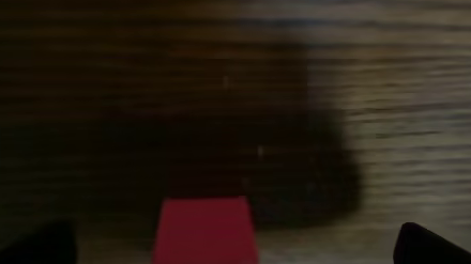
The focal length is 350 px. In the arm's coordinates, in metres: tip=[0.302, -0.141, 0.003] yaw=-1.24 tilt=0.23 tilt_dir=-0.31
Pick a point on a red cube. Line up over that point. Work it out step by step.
Red cube: pixel (207, 251)
Going straight down, the gripper lands at: (231, 243)
Offset right in the image ≈ -0.007 m
Offset up in the image ≈ 0.004 m
Image right, in the arm's axes = (cos(yaw), sin(yaw)) = (cos(-1.24), sin(-1.24)) = (0.325, -0.946)
Image up, in the arm's axes = (-sin(yaw), cos(yaw)) = (0.946, 0.325)
Move = offset right × image right + offset up × image up = -0.007 × (0.325, -0.946) + 0.004 × (0.946, 0.325) = (0.002, 0.008) m
New position = tip + move = (0.302, -0.141) + (0.002, 0.008) = (0.304, -0.133) m
Distance to move = √(0.002² + 0.008²) = 0.008 m
Lined up already (within 0.02 m)? 0.008 < 0.02, so yes
